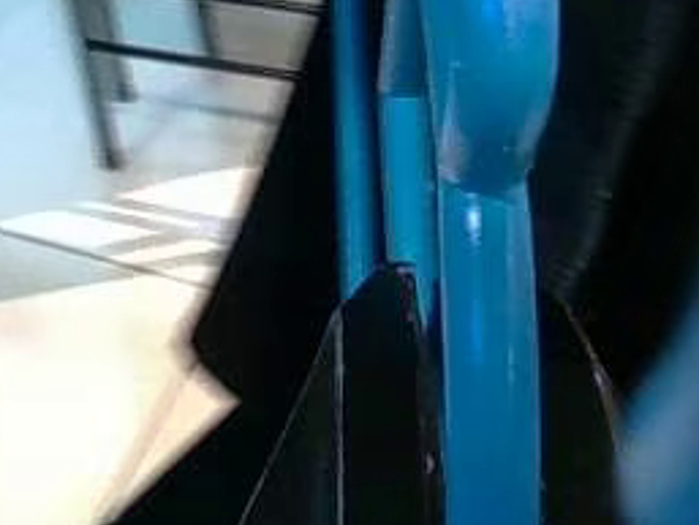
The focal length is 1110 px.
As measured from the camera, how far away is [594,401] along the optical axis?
0.267ft

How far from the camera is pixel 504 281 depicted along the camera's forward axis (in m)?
0.069

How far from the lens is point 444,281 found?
6.9 centimetres

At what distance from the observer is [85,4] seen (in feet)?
3.274

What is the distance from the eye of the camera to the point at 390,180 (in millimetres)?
118

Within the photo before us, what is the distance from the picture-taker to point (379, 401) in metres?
0.080

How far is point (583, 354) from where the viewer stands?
0.084 metres

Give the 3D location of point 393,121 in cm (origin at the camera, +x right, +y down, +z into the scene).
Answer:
(0.5, -1.5, 11.7)

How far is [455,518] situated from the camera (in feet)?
0.232

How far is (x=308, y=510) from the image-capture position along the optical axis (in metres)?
0.072
